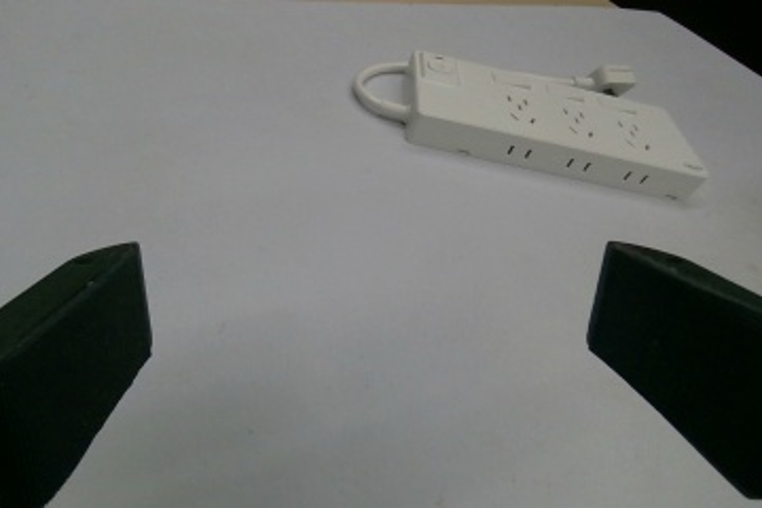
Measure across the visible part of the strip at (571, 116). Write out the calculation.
True span ≈ 24.5 cm
Opposite edges: (362, 71), (687, 142)
Apparent span = sqrt((687 - 362)^2 + (142 - 71)^2) = 333 px
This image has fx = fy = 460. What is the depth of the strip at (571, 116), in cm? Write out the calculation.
Distance = focal length * true span / apparent span = 460 * 24.5 / 333 = 33.8 cm
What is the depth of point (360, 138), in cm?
29.7
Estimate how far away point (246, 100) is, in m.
0.298
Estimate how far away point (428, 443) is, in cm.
18.4
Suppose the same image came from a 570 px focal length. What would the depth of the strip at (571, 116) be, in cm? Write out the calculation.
Distance = focal length * true span / apparent span = 570 * 24.5 / 333 = 41.9 cm
